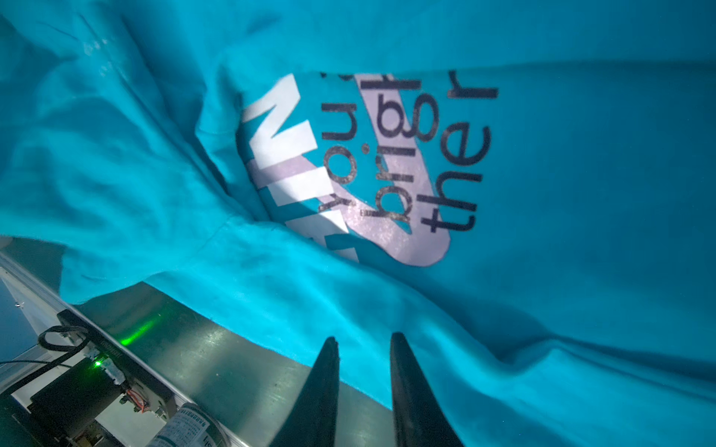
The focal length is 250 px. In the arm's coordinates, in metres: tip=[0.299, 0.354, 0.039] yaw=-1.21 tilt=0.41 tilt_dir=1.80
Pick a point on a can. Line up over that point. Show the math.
Can: at (190, 429)
Spot straight below the gripper: (368, 326)
Error right in the image ≈ -0.195 m
Error up in the image ≈ -0.217 m
Image right, in the arm's axes = (cos(yaw), sin(yaw)) = (cos(-1.21), sin(-1.21)) = (0.353, -0.936)
Image up, in the arm's axes = (-sin(yaw), cos(yaw)) = (0.936, 0.353)
Move = error right × image right + error up × image up = -0.195 × (0.353, -0.936) + (-0.217) × (0.936, 0.353) = (-0.272, 0.106) m
Target = tip + move = (0.299, 0.354) + (-0.272, 0.106) = (0.027, 0.460) m
Length of the move = √((-0.272)² + 0.106²) = 0.292 m
Lined up already (within 0.02 m)? 0.292 ≥ 0.02, so no
